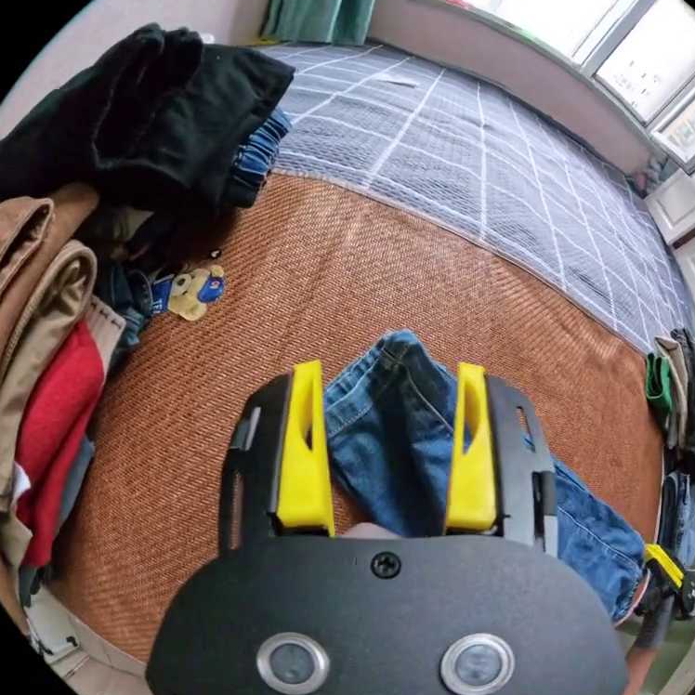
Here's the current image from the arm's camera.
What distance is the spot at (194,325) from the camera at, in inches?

20.2 inches

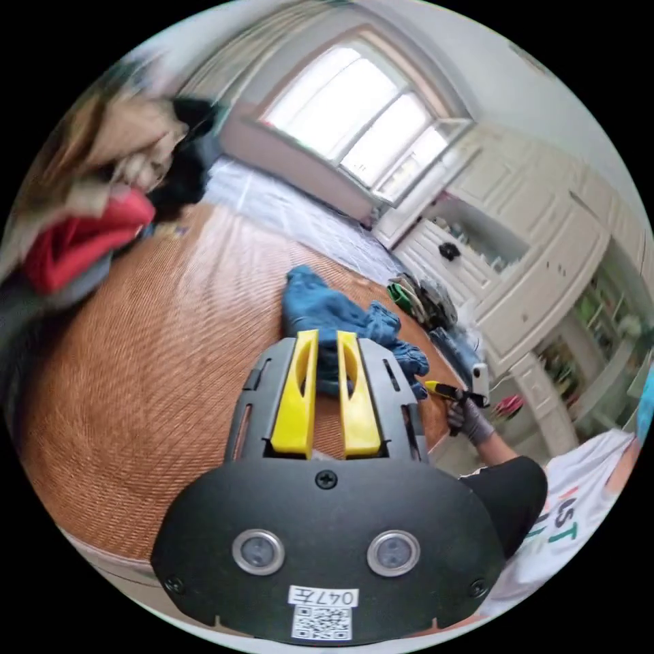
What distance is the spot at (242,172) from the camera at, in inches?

78.3 inches

